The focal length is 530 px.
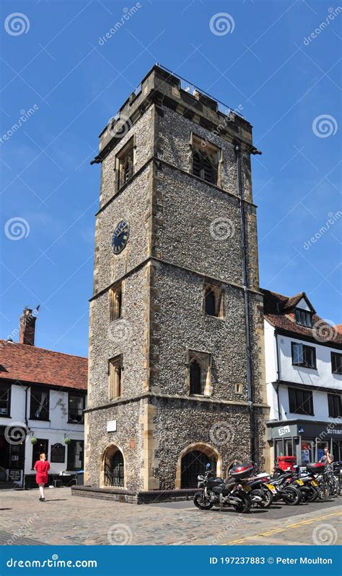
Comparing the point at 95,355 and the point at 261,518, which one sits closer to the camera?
the point at 261,518

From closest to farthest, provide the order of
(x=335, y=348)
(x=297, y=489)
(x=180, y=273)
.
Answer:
1. (x=297, y=489)
2. (x=180, y=273)
3. (x=335, y=348)

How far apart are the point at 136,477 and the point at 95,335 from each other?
24.3 ft

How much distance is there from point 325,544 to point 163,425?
10626 millimetres

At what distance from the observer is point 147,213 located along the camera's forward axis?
21.3m

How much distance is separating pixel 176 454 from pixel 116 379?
14.6ft

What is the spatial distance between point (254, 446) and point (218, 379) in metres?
3.15

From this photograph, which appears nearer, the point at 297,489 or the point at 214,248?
the point at 297,489

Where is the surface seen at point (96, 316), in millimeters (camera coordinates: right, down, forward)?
(-3432, 1310, 24141)

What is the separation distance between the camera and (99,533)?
998 centimetres

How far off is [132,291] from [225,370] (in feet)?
16.2

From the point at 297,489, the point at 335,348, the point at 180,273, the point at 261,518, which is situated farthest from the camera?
the point at 335,348

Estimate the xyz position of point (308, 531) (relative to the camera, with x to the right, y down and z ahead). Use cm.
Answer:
(255, 453, 974)

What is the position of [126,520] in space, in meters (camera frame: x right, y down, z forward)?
(-1.02, 5.38, 12.12)

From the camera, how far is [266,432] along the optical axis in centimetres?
2178

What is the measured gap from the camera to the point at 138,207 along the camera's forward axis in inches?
878

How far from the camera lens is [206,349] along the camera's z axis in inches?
826

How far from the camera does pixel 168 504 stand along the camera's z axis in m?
16.8

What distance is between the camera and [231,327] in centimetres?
2228

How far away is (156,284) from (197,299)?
219cm

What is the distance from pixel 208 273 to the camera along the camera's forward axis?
73.0ft

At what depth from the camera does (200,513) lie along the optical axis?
43.9 ft

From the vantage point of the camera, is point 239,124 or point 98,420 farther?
point 239,124
